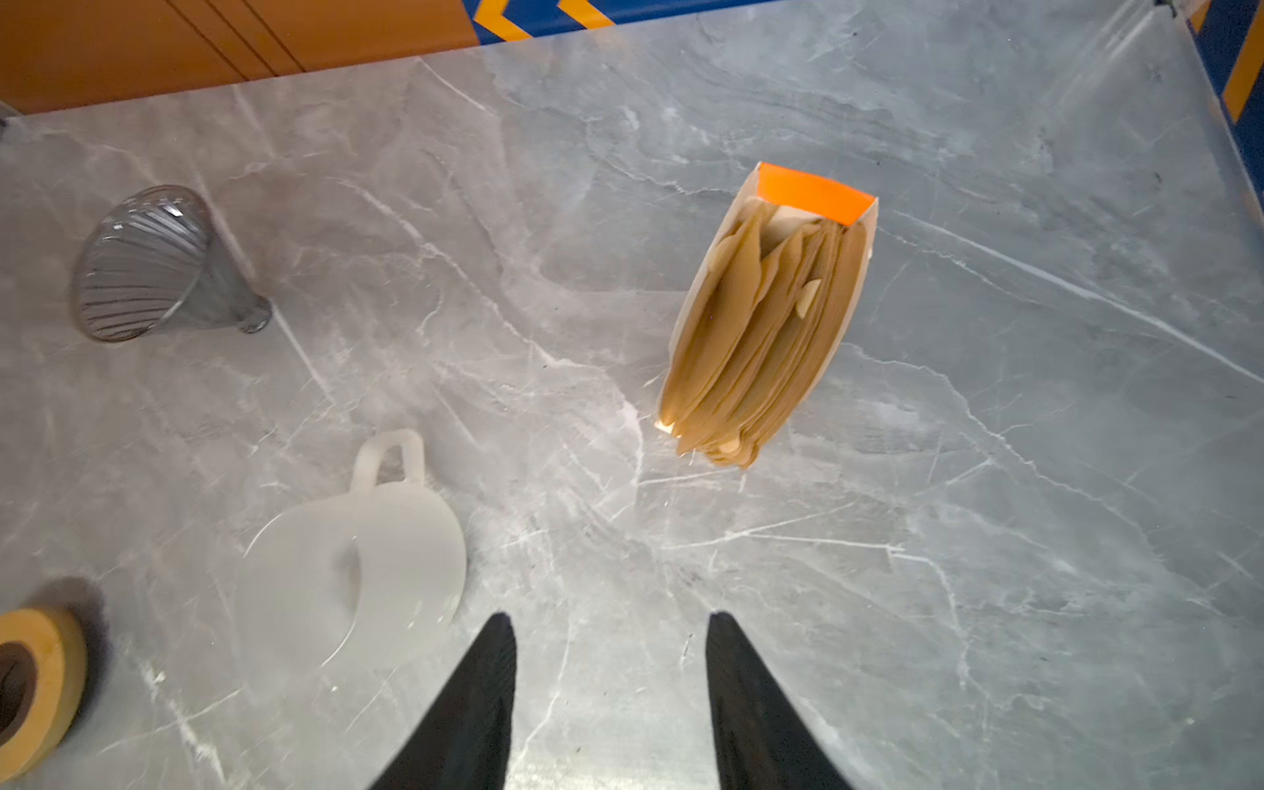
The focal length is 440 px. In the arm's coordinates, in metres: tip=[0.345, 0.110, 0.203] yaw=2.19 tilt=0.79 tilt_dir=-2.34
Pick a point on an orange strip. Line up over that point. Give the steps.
Orange strip: pixel (787, 187)
Spot straight below the gripper: (670, 567)
Offset right in the image ≈ 0.067 m
Offset up in the image ≈ 0.159 m
Image right, in the arm's axes = (cos(yaw), sin(yaw)) = (cos(2.19), sin(2.19)) = (-0.580, 0.814)
Image up, in the arm's axes = (-sin(yaw), cos(yaw)) = (-0.814, -0.580)
Move = offset right × image right + offset up × image up = 0.067 × (-0.580, 0.814) + 0.159 × (-0.814, -0.580) = (-0.168, -0.038) m
New position = tip + move = (0.345, 0.110) + (-0.168, -0.038) = (0.177, 0.072) m
Distance to move = √((-0.168)² + (-0.038)²) = 0.172 m
Lined up already (within 0.02 m)? 0.172 ≥ 0.02, so no
